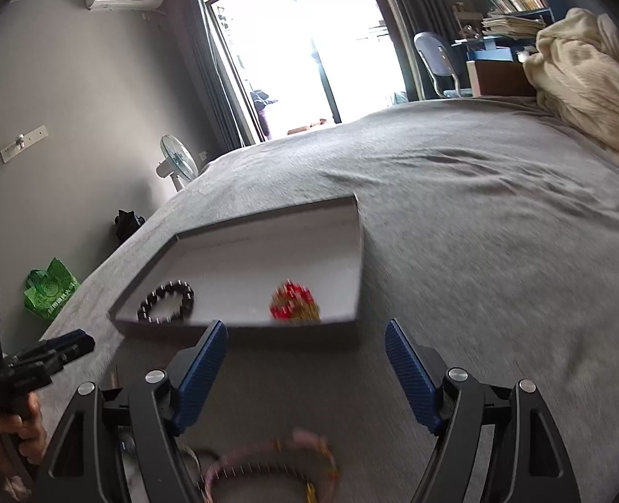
Tell me the distance between the surface at (176, 78) and the surface at (278, 111).

1.24 meters

The surface at (356, 128): less than 2 meters from camera? (yes/no)

yes

Please tell me the depth of the surface at (213, 287) as seen from the camera.

0.29 meters

